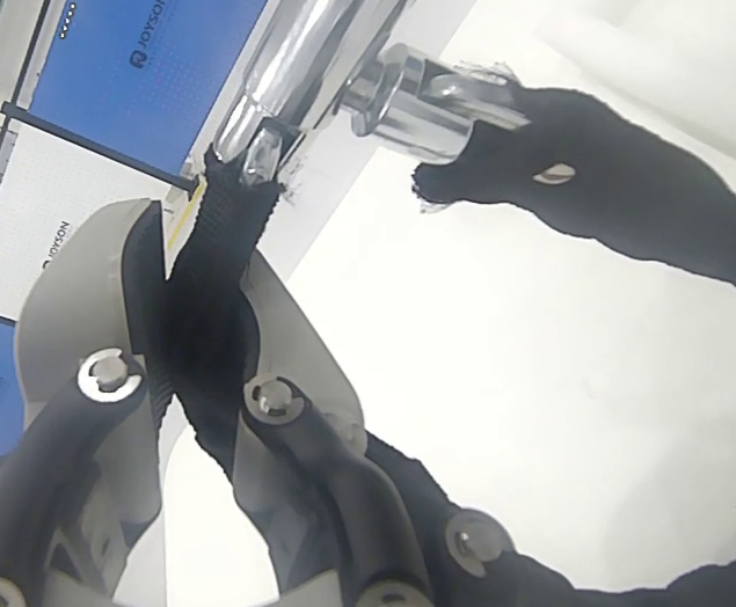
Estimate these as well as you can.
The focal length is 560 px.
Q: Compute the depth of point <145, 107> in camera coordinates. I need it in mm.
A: 2819 millimeters
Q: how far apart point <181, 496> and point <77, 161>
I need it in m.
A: 2.801 meters
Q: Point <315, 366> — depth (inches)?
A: 4.0 inches
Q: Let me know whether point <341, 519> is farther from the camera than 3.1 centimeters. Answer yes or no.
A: Yes
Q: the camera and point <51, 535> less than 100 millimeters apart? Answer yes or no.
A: Yes
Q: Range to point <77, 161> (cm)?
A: 283.3 centimeters
